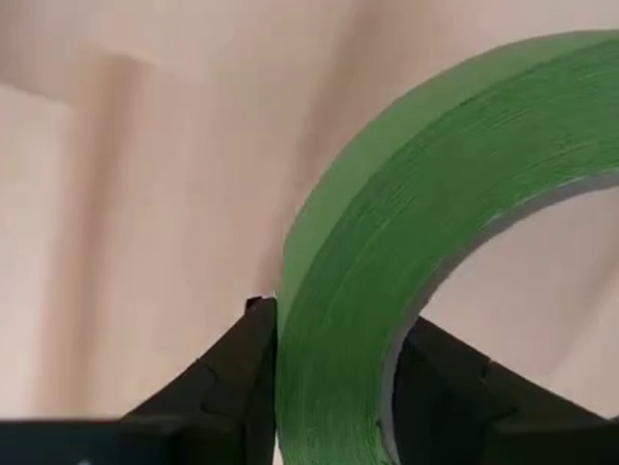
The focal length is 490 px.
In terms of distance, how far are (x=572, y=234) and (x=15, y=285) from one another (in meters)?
0.24

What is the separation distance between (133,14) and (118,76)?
2.3cm

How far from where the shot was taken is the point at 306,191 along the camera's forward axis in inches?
7.77

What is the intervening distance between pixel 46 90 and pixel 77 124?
0.057ft

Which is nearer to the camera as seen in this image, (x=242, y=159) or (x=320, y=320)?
(x=320, y=320)

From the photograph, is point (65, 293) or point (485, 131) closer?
point (485, 131)

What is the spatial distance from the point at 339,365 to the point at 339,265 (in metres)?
0.02

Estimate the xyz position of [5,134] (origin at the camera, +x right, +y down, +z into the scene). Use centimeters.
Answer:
(-12.5, -4.0, 19.4)

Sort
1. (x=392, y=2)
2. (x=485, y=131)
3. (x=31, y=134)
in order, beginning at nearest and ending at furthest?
1. (x=485, y=131)
2. (x=392, y=2)
3. (x=31, y=134)

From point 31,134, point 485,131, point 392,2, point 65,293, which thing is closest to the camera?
point 485,131

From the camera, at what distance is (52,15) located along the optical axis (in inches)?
6.99

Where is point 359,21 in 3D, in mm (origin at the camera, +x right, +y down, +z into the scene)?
(18, -75, 176)

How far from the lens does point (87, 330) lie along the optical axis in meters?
0.23

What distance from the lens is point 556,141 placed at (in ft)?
0.25

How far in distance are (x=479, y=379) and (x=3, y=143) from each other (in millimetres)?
205

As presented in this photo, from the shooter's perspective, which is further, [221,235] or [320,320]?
[221,235]

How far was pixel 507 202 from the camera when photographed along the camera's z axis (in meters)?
0.08

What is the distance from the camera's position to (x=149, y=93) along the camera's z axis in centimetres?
18.7

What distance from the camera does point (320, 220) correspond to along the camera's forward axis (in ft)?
0.28

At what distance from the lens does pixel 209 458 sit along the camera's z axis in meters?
0.05

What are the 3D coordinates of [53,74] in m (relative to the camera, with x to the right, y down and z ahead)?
(-0.099, -0.061, 0.185)

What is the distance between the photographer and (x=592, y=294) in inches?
8.27

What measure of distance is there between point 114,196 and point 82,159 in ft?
0.06
